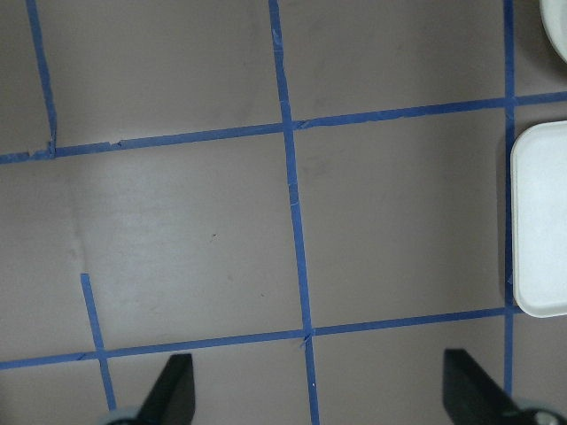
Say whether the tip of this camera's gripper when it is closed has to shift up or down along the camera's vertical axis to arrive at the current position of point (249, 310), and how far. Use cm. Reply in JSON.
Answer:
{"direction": "down", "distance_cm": 5.6}

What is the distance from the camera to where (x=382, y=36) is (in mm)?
424

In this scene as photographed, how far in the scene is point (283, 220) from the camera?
46.0 centimetres

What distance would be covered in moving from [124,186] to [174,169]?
5.7cm

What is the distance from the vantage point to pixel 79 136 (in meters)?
0.44

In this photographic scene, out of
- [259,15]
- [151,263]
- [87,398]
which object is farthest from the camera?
[87,398]

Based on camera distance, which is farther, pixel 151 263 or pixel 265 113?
pixel 151 263

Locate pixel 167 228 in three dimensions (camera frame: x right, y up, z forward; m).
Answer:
(-0.131, -0.018, 0.459)

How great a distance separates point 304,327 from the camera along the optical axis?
0.48 meters

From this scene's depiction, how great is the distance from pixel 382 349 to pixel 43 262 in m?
0.40

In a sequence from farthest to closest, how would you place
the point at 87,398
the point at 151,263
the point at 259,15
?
the point at 87,398 → the point at 151,263 → the point at 259,15

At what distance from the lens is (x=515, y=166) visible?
17.69 inches

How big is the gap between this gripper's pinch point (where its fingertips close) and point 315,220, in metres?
0.30

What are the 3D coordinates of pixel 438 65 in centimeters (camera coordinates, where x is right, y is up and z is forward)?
(16.1, 15.3, 43.1)

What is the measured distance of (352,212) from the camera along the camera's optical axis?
1.508 feet

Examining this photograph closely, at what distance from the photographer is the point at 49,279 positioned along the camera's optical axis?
467 millimetres

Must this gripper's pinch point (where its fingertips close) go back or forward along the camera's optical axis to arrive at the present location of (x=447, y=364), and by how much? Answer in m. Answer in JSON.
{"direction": "back", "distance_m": 0.021}

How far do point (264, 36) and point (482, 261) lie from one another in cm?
34.6

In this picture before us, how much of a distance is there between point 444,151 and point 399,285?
159mm

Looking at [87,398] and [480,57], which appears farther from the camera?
[87,398]

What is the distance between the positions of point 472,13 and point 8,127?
1.636 feet

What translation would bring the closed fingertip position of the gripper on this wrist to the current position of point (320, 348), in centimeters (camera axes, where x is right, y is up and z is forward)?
(3.0, -10.4, 33.0)

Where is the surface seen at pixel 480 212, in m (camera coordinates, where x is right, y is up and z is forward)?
(0.219, 0.000, 0.462)

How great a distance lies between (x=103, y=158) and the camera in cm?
44.2

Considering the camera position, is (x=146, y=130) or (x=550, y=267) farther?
(x=550, y=267)

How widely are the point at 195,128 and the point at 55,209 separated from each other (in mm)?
179

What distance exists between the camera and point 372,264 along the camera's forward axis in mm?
471
